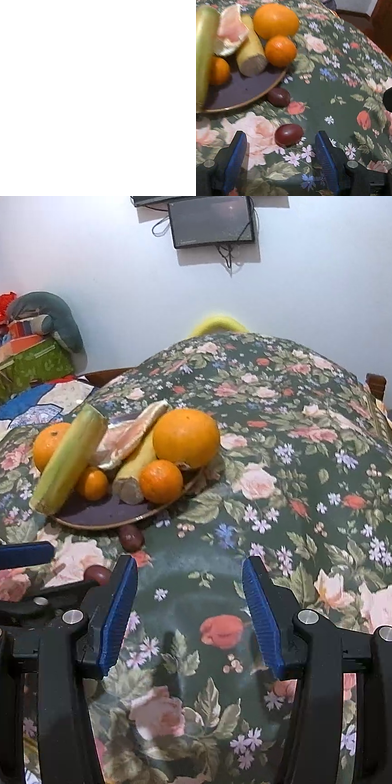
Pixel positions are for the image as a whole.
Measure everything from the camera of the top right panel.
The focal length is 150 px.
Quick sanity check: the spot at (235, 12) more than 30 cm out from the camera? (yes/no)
no
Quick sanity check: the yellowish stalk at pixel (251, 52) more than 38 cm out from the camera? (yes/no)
no
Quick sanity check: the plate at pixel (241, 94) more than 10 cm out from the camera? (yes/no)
yes
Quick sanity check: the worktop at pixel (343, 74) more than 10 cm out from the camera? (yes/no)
yes
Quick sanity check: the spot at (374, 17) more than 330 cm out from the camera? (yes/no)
no
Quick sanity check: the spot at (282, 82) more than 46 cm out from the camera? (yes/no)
no
